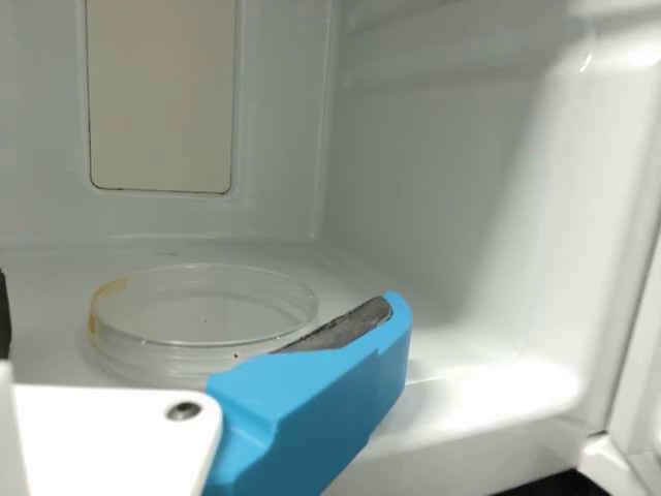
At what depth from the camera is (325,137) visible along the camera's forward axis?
1.192 feet

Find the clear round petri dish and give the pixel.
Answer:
(208, 336)

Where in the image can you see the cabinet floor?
(464,399)

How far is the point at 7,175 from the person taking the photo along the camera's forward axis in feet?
0.955

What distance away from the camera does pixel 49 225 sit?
306 millimetres

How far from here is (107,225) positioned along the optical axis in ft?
1.050
